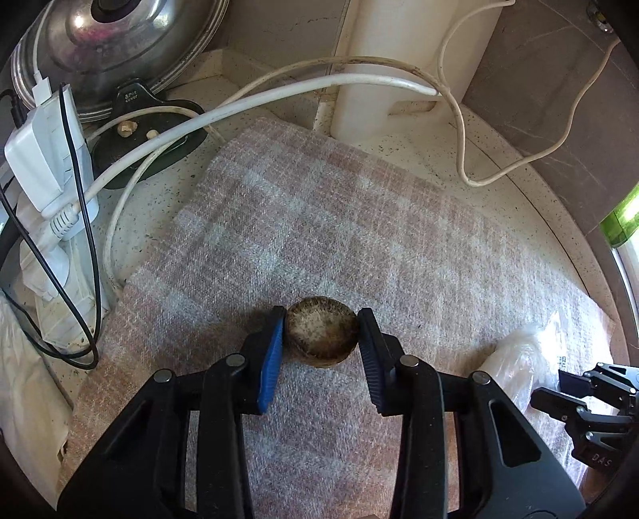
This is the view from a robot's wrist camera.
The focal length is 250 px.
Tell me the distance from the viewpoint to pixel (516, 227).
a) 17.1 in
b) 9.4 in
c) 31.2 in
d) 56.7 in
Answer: b)
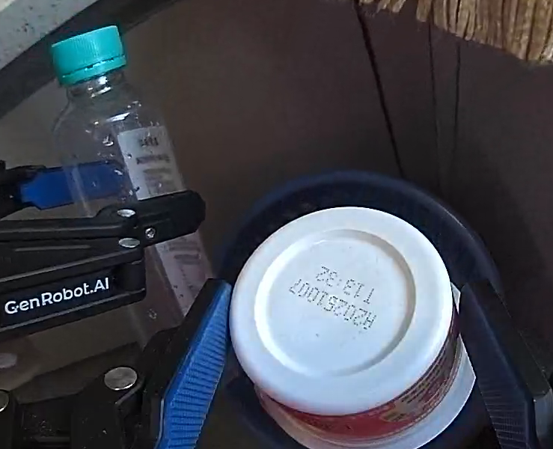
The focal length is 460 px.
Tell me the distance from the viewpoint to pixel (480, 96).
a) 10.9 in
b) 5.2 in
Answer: a)
